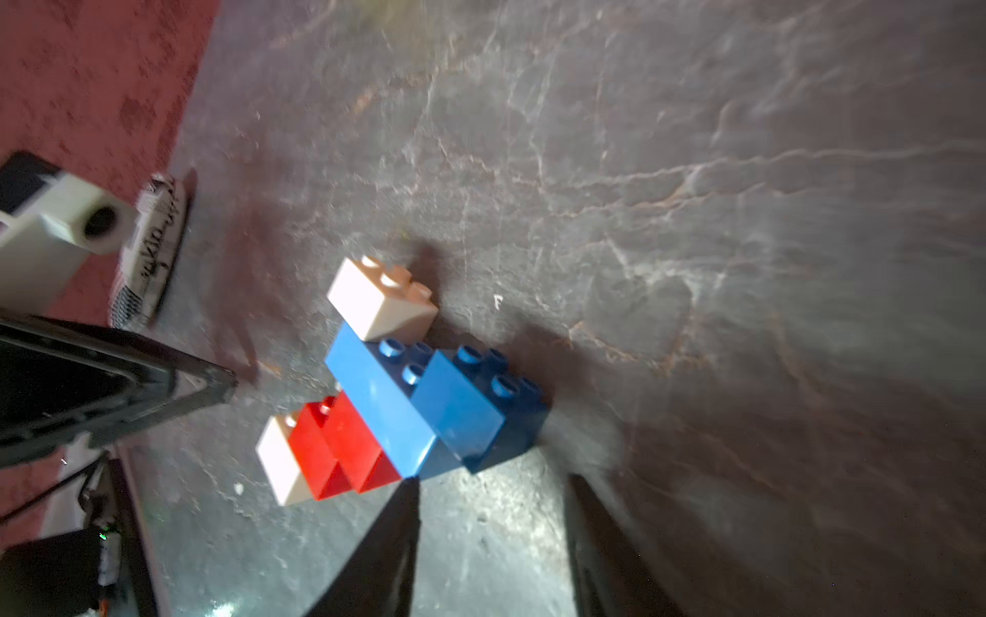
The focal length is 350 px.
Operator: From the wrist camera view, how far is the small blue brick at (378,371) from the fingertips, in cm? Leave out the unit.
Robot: 5.7
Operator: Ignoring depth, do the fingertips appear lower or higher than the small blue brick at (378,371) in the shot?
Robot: lower
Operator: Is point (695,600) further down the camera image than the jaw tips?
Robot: yes
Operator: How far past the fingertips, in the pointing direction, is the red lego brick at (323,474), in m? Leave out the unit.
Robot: 0.028
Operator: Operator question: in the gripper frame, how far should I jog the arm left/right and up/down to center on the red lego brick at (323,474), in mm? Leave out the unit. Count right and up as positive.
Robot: (-63, -26)
